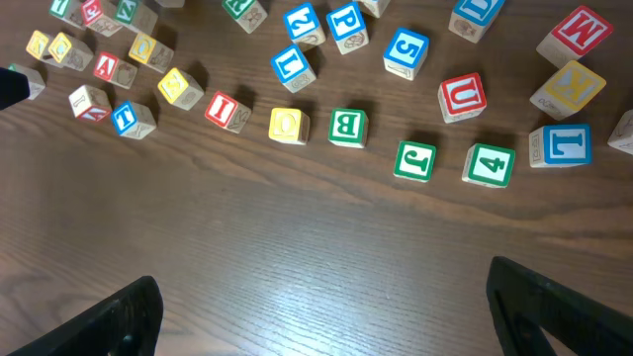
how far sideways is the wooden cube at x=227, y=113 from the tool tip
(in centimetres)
8.7 cm to the left.
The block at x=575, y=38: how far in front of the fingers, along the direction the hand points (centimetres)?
19.5 cm.
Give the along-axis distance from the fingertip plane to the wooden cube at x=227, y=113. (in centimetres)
24.7 cm.
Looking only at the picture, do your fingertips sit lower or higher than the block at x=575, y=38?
Lower.
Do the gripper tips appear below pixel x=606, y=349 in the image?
No.
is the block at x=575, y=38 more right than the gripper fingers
Yes.
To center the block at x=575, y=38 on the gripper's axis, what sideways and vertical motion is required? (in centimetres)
19.9 cm to the right, then 6.7 cm up.
